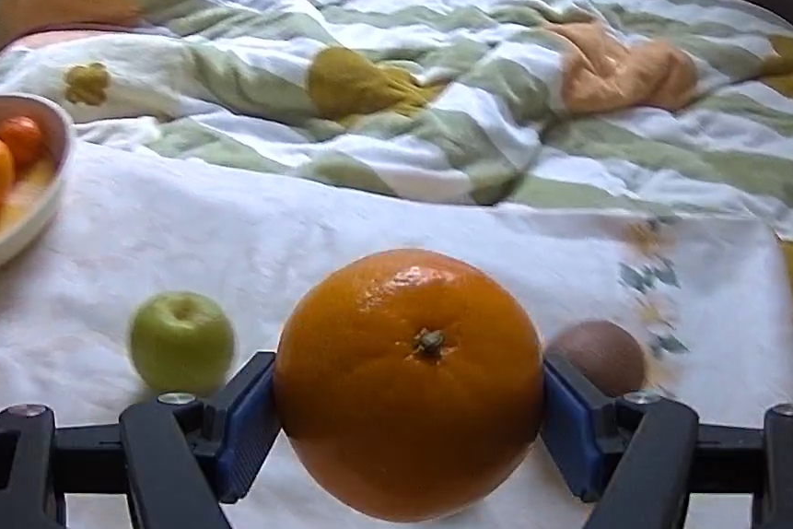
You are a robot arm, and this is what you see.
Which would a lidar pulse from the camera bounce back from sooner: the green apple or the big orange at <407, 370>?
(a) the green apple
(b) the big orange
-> b
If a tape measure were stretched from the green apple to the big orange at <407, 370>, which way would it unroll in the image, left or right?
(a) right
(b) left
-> a
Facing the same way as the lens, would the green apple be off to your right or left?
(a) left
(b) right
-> a
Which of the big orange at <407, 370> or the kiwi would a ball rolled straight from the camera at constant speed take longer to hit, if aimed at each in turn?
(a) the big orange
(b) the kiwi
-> b
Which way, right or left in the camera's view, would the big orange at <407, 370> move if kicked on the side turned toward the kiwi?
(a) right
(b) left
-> b
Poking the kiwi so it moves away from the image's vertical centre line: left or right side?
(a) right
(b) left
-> b
